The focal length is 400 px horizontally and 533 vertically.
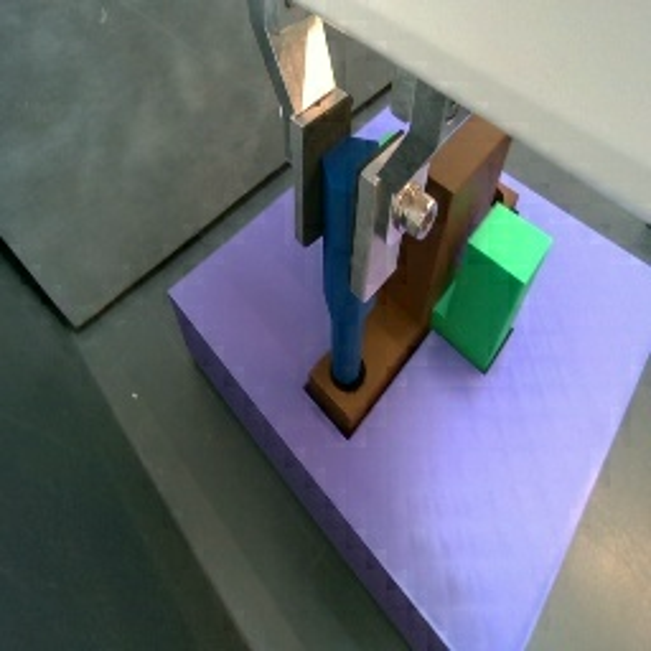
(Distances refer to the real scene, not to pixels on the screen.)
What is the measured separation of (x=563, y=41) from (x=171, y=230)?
31.5 centimetres

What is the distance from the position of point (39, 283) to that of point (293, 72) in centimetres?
25.3

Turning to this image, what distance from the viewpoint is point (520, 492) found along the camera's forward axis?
18.9cm

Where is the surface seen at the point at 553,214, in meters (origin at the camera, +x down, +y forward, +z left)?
(-0.060, 0.280, -0.167)

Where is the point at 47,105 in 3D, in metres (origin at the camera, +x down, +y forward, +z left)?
(-0.119, 0.281, 0.193)

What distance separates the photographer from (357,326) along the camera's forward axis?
174 mm

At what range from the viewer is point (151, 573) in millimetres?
181

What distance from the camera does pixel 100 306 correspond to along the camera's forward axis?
0.997 ft

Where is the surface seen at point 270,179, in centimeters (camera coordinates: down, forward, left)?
(-10.8, 38.3, 4.5)

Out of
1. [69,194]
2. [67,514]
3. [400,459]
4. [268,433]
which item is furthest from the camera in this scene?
[69,194]

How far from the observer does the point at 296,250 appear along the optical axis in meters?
0.264

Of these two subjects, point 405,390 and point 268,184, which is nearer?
point 405,390

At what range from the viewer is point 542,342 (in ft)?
0.753

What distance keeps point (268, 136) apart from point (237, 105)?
0.034m

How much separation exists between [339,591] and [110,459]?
0.139 m

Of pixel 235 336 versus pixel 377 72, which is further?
pixel 377 72

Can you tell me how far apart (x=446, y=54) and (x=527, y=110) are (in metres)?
0.015

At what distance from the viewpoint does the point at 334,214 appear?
0.446 ft

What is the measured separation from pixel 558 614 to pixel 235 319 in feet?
0.713

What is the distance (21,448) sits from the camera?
0.525 feet

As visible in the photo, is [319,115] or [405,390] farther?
[405,390]

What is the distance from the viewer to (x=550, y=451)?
0.652 feet

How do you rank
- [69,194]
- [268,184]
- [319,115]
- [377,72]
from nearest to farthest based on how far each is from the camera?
[319,115]
[69,194]
[268,184]
[377,72]
